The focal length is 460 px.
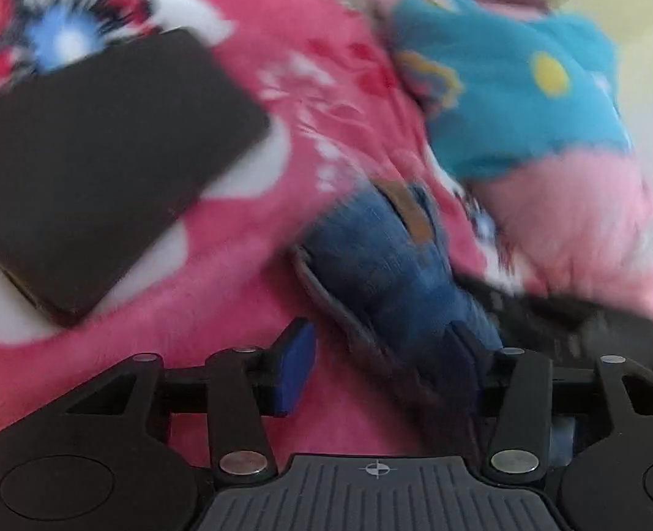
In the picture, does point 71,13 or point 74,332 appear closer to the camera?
point 74,332

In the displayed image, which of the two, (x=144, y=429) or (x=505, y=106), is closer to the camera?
(x=144, y=429)

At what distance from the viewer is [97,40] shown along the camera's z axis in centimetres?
16.2

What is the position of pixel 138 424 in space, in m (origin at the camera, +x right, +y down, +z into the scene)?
(-0.033, 0.028, 0.071)

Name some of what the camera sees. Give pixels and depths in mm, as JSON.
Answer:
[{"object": "dark tablet", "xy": [97, 163], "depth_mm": 139}]

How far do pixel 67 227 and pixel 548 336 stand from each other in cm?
24.0

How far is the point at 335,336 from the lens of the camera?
18.7 cm

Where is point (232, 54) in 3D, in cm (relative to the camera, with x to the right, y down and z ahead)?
(-5.6, -11.8, 23.8)

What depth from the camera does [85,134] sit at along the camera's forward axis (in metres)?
0.139

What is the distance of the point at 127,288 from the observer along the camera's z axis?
13.1 centimetres

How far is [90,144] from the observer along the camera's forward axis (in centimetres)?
14.0

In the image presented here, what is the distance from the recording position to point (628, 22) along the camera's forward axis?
1.587 metres

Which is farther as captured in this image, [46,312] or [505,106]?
[505,106]

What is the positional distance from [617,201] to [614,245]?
0.192 feet

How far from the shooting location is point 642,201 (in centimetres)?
53.0

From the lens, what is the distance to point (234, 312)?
0.158 metres

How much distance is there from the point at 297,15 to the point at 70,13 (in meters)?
0.300

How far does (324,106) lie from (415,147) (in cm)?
17.7
